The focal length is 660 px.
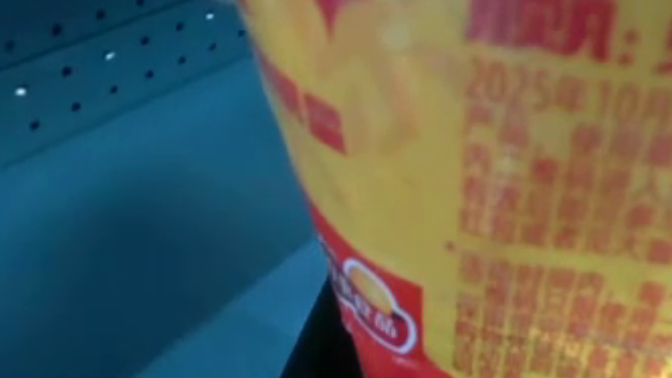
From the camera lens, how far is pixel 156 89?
46.2 cm

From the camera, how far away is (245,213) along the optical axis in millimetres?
398

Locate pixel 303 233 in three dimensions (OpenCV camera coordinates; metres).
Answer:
(-0.018, 0.026, 0.390)

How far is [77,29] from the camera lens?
0.401 m

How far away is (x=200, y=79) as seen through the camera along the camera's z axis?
485 mm

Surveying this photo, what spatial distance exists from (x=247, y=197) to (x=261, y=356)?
111 millimetres

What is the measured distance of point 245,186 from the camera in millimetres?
413

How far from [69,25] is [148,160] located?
85 mm

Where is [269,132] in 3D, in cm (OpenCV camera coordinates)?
(-4.2, -3.7, 45.1)

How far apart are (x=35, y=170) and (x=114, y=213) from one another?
0.055m

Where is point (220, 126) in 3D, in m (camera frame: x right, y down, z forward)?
(-0.073, -0.040, 0.451)

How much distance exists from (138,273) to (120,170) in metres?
0.079

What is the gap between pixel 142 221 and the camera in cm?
38.5

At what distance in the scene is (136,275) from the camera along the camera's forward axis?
1.176 feet

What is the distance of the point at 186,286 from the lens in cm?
35.7

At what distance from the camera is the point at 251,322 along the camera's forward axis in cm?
34.3

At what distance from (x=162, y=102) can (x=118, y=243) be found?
0.126m

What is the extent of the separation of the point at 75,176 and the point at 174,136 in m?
0.064
